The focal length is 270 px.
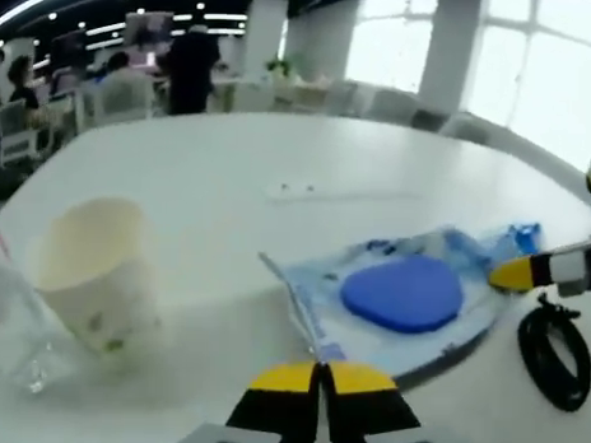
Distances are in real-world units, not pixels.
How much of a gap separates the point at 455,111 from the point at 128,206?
117.41 inches

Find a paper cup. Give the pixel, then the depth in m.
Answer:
(98, 274), 0.081 m

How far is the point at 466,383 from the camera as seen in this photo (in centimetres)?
12.6

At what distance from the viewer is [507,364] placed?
13.4cm

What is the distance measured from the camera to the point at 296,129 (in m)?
0.656

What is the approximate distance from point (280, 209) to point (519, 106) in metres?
2.614

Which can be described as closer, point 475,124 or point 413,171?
point 413,171

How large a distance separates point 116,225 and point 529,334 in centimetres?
29.4

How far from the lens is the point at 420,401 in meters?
0.118

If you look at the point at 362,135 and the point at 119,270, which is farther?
the point at 362,135

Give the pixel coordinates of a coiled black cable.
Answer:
(554,354)

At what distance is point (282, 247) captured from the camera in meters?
0.234

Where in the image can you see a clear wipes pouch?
[391, 306]

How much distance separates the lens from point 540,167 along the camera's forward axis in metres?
1.539

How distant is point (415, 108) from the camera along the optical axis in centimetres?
218.9

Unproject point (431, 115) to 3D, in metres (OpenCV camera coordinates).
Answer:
(1.184, -0.987, 2.081)

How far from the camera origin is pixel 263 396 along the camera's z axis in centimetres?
7.3

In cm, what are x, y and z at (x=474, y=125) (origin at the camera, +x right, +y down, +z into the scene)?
(172.4, -100.3, 212.7)

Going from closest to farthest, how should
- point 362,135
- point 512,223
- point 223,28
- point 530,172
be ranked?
point 512,223 < point 362,135 < point 530,172 < point 223,28

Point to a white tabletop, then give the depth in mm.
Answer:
(410, 166), 518 mm

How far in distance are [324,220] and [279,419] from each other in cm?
22.9
